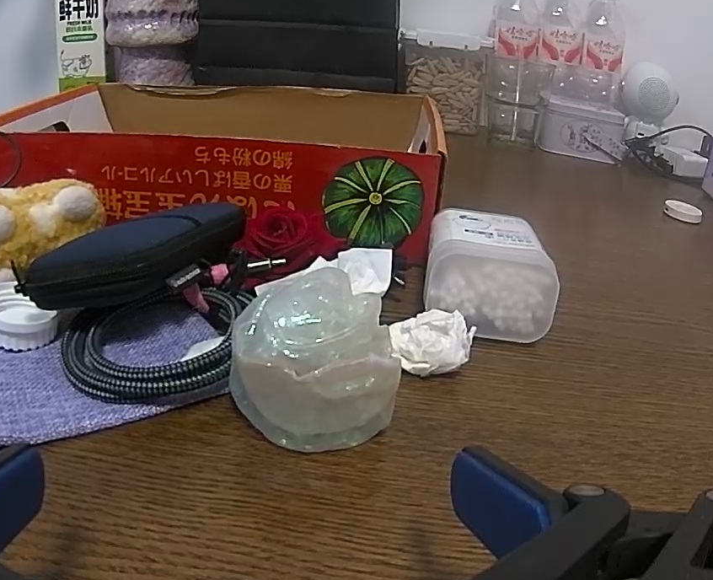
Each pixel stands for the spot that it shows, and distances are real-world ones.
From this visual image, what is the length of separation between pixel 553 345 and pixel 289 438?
0.523ft

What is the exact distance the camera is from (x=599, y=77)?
2.519 feet

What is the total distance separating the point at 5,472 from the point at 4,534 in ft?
0.040

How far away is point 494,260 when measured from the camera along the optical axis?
0.303 metres

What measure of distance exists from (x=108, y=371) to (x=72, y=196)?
13.2 cm

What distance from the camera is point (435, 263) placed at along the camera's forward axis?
31.0 centimetres

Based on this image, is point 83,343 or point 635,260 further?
point 635,260

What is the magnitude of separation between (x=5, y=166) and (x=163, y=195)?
0.119 metres

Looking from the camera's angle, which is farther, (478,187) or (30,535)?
(478,187)

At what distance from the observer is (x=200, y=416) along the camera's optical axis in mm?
241

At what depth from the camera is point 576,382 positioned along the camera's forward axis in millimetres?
289

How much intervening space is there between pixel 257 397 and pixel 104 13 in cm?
76.0

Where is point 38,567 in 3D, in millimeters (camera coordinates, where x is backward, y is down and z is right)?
(-161, 86, -95)

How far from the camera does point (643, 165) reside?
0.735 metres

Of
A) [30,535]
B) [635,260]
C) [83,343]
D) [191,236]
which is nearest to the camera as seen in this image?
[30,535]

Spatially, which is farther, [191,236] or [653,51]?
[653,51]

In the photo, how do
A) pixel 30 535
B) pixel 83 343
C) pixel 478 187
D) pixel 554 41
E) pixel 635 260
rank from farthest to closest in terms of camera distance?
pixel 554 41, pixel 478 187, pixel 635 260, pixel 83 343, pixel 30 535

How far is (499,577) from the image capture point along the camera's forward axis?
7.0cm

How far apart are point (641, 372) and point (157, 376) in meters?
0.236

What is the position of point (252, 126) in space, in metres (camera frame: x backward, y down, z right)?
(-0.581, -0.156, -0.096)

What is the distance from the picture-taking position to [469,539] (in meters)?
0.196

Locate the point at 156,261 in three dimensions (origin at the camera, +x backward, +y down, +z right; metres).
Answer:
(-0.264, -0.013, -0.087)

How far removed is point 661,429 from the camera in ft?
0.851
